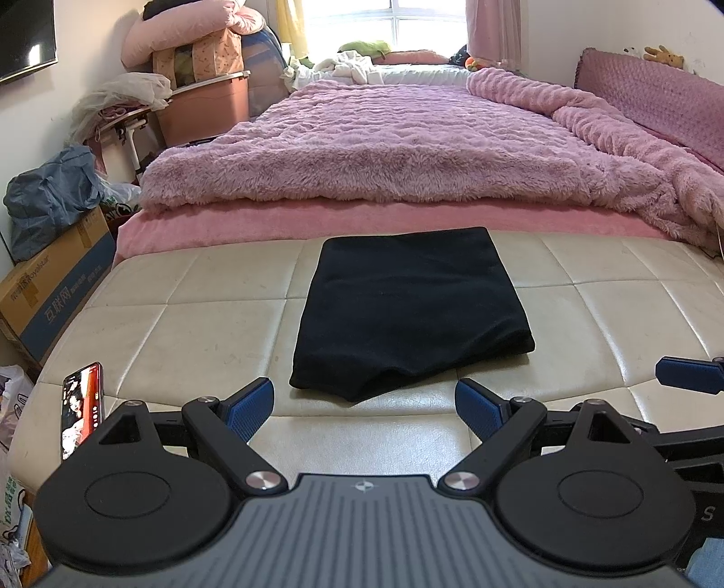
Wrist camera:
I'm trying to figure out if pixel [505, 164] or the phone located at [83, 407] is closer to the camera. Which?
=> The phone located at [83, 407].
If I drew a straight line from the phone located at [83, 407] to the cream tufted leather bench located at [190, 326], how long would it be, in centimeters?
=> 18.5 centimeters.
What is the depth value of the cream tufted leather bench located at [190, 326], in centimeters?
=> 39.6 centimeters.
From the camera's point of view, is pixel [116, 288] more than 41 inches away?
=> No.
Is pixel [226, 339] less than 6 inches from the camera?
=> No.
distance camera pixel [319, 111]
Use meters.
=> 1.198 meters.
